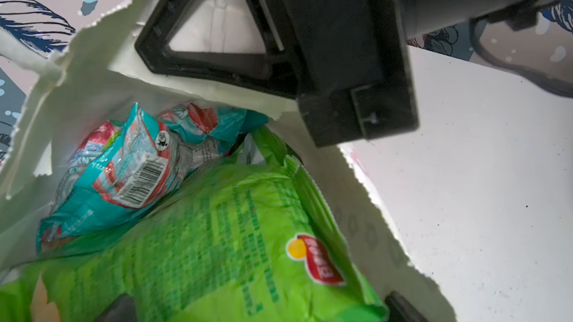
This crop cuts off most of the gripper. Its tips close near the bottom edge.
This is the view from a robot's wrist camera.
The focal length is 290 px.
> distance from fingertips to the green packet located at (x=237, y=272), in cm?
Around 1.1 cm
